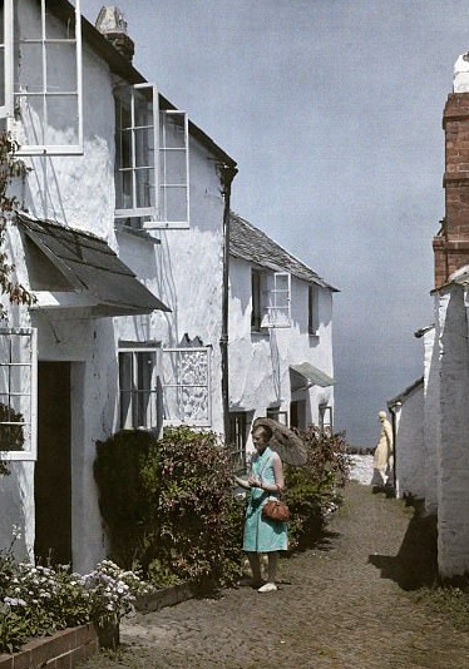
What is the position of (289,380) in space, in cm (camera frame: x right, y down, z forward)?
(125, 105, 2085)

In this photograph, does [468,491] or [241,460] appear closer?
[468,491]

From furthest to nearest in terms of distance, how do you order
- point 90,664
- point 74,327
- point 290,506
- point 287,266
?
point 287,266, point 290,506, point 74,327, point 90,664

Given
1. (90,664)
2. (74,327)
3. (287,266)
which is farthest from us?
(287,266)

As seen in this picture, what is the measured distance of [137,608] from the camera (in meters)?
8.70

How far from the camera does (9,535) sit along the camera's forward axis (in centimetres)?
745

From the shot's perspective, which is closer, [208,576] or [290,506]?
[208,576]

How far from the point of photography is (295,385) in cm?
2224

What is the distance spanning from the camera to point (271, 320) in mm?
18811

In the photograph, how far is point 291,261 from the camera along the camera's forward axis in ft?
78.4

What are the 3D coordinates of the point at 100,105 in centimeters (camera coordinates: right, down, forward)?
(-139, -238, 952)

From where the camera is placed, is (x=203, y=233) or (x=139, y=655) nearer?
(x=139, y=655)

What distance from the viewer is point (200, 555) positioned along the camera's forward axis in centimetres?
939

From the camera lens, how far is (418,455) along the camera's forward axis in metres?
20.1

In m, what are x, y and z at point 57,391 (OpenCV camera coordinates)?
(-1.76, 0.57, 9.07)

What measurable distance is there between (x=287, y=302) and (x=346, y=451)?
4945mm

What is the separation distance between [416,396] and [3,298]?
14559 millimetres

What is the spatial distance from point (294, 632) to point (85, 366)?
3241mm

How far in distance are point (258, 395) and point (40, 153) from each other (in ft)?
37.4

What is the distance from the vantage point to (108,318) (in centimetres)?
959

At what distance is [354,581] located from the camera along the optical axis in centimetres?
1090

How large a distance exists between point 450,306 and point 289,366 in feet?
34.7

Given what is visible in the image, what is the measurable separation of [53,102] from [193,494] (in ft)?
13.1
